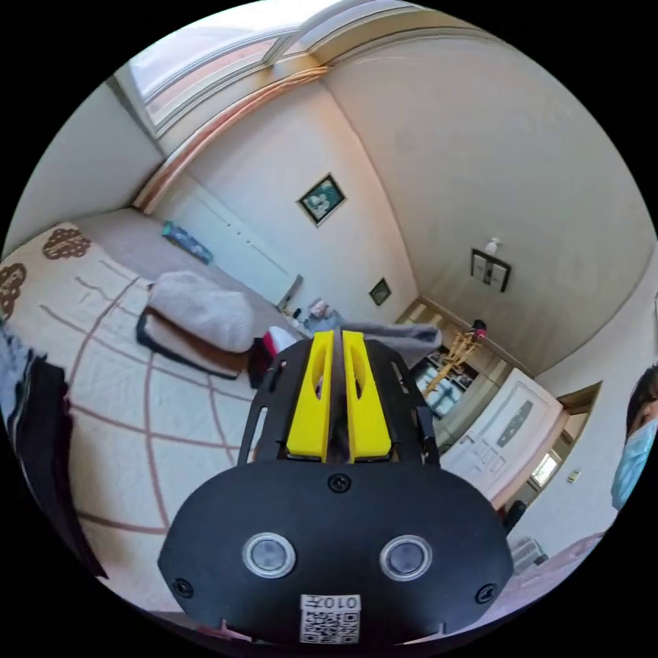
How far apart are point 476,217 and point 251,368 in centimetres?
273.1

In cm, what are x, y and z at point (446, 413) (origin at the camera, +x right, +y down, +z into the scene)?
(241.0, 162.4, 339.8)

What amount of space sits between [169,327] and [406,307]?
15.197ft

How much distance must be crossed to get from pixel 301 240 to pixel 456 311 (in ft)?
11.257

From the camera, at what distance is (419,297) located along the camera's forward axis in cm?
439.7

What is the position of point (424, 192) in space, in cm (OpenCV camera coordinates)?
(123.9, -188.0, 195.1)

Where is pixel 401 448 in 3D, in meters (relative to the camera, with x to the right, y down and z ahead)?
(0.026, 0.041, 0.060)

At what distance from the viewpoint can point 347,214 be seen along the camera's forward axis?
7.947ft

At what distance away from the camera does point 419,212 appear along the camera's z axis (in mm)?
2337

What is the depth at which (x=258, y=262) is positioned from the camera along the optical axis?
7.004 ft

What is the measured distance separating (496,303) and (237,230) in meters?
3.853

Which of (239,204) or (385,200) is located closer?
(239,204)

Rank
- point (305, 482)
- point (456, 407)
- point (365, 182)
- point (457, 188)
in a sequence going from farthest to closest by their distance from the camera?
point (456, 407)
point (365, 182)
point (457, 188)
point (305, 482)

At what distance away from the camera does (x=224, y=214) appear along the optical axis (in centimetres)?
165.2

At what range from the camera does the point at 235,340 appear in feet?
1.811

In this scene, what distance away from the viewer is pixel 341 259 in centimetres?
278.6

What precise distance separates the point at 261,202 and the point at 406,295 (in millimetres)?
3513

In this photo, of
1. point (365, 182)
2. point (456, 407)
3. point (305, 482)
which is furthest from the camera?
point (456, 407)

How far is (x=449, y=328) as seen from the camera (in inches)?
150.17

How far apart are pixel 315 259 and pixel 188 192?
1.810 metres

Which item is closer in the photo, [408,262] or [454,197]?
[454,197]

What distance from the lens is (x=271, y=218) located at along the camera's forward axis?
77.02 inches

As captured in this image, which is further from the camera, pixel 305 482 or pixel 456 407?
pixel 456 407
